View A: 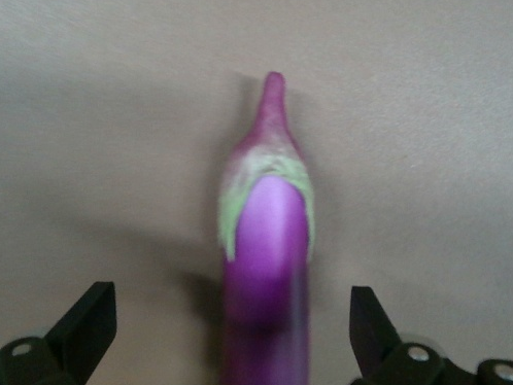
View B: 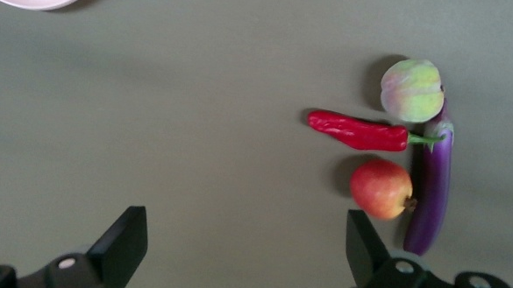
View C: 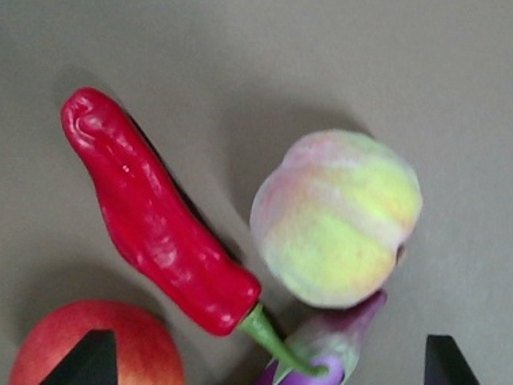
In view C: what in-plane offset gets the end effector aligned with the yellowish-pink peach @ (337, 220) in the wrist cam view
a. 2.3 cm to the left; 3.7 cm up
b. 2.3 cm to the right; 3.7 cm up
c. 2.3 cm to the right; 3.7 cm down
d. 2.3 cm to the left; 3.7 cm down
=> b. 2.3 cm to the right; 3.7 cm up
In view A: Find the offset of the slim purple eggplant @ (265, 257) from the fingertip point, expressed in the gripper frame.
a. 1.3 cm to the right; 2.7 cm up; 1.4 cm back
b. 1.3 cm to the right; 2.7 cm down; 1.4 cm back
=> a. 1.3 cm to the right; 2.7 cm up; 1.4 cm back
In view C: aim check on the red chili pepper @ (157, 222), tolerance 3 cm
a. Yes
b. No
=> b. No
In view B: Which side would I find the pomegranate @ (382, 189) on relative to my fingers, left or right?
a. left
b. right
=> b. right
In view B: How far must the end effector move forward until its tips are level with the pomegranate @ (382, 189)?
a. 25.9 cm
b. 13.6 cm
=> a. 25.9 cm
